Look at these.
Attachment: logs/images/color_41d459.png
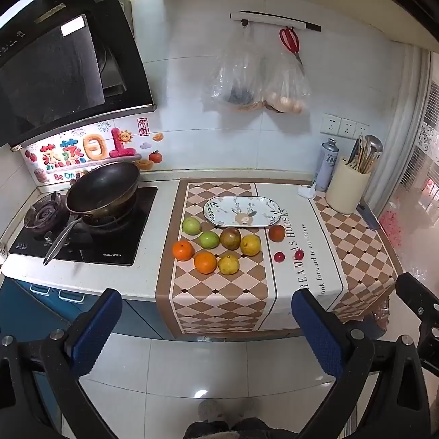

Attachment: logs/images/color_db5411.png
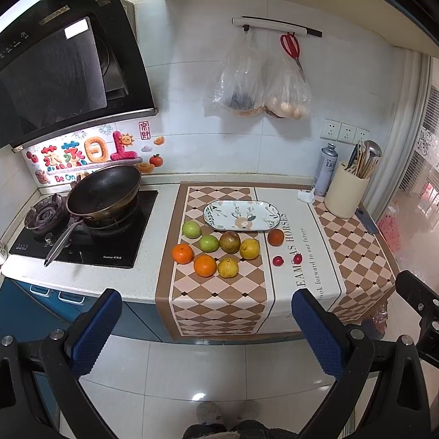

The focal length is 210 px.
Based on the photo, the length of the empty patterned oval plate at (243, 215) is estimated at 27.7cm.
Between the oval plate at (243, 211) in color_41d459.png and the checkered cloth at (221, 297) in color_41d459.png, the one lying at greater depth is the oval plate.
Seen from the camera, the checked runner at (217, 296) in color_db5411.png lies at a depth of 53.7cm.
